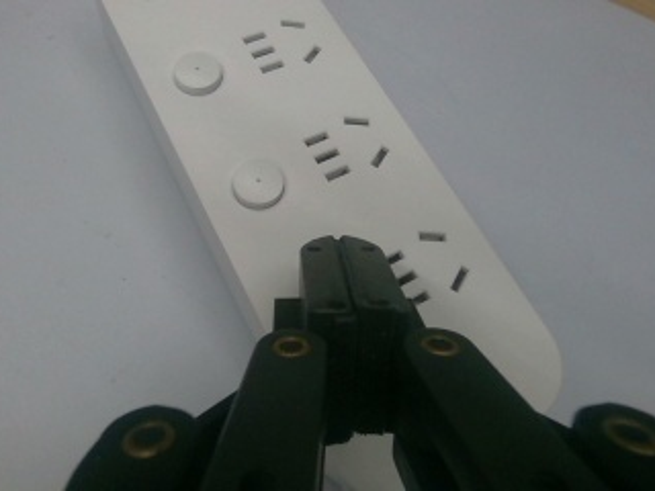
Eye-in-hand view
The distance from the round button at [197, 68] to the power strip at [295, 152] is 4.0cm.
The round button at [197, 68] is approximately 1.4cm in width.
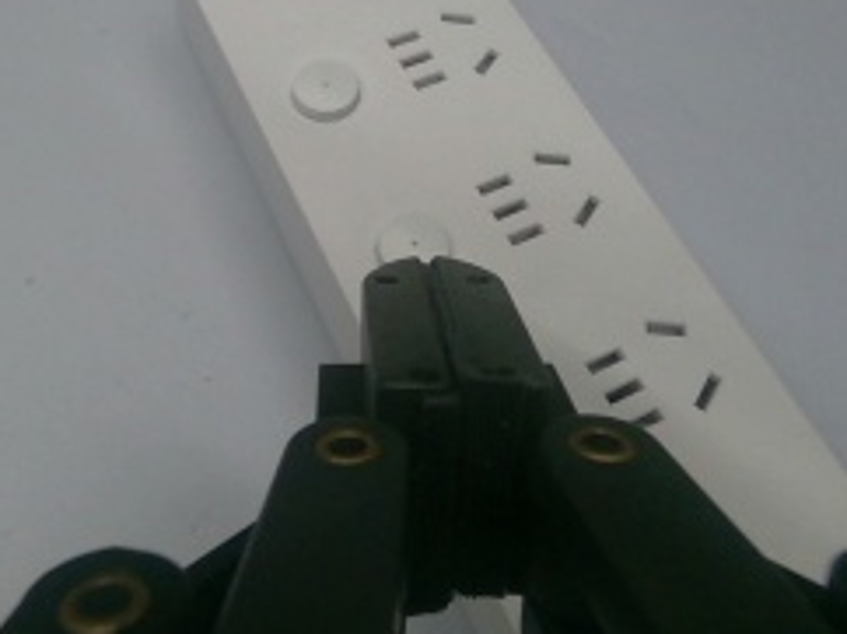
The distance from the white power strip at [428, 145] to the round button at [323, 85] is 2.6cm.
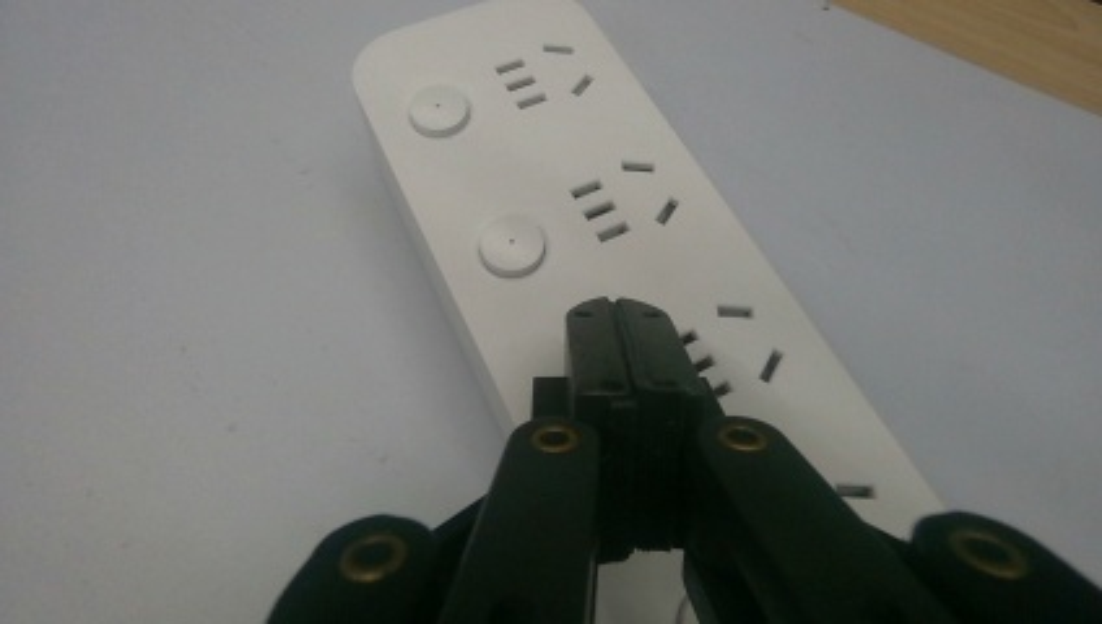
The distance from the power strip at [567, 211] to the round button at [437, 107] is 4.2cm.
